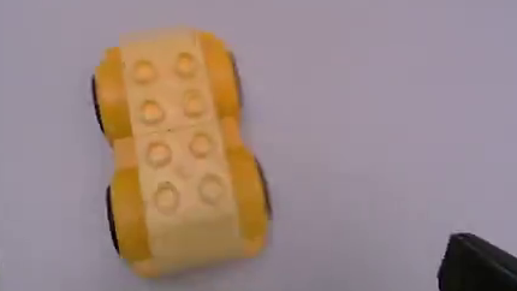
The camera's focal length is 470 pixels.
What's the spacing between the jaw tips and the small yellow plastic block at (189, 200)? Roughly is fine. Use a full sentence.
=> The gap between the jaw tips and the small yellow plastic block is about 7 cm.
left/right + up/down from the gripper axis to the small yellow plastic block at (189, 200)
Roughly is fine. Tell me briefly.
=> Go 1 cm left and 3 cm down.
